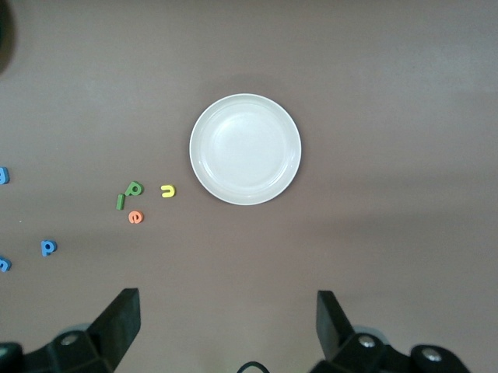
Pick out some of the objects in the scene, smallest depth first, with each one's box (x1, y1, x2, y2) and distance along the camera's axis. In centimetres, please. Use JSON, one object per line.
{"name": "white plate", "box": [190, 94, 301, 205], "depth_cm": 55.7}
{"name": "blue plastic letter", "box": [0, 167, 9, 185], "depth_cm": 57.9}
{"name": "orange plastic letter", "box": [128, 211, 144, 224], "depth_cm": 58.8}
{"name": "blue plastic letter", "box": [41, 240, 57, 256], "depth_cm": 61.2}
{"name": "blue plastic letter", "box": [0, 257, 12, 272], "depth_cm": 61.5}

